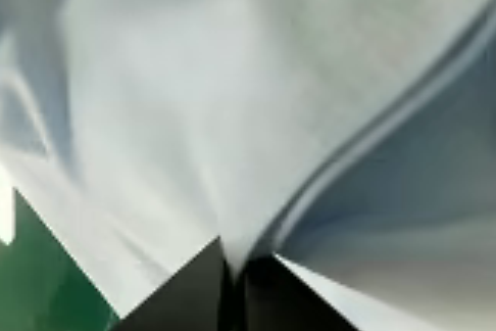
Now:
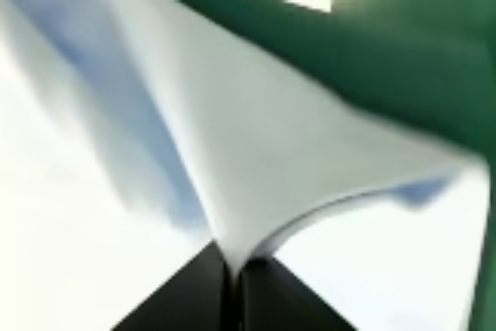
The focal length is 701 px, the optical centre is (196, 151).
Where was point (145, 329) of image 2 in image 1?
on the gripper
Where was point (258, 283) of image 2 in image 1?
on the gripper
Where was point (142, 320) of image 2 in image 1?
on the gripper
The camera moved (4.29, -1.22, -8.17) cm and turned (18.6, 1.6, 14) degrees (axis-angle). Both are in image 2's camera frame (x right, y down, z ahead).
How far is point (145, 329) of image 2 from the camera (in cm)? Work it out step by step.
Same point in image 1: it moves with the camera, so can't triangulate
Depth: about 11.6 cm
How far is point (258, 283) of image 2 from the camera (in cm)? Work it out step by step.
Same point in image 1: it moves with the camera, so can't triangulate
Depth: about 13.9 cm
